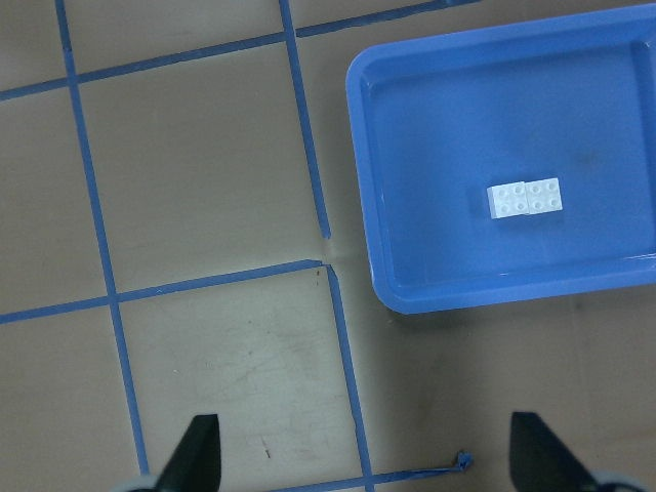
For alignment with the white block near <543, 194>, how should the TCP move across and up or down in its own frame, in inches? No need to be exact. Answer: Shift 8 inches to the right and 3 inches up.
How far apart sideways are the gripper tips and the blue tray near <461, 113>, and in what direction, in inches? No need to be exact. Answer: I'd say 5 inches to the right.
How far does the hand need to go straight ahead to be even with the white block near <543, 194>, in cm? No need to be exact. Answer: 32 centimeters forward.
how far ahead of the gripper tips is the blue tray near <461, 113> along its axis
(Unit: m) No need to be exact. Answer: It's 0.35 meters.
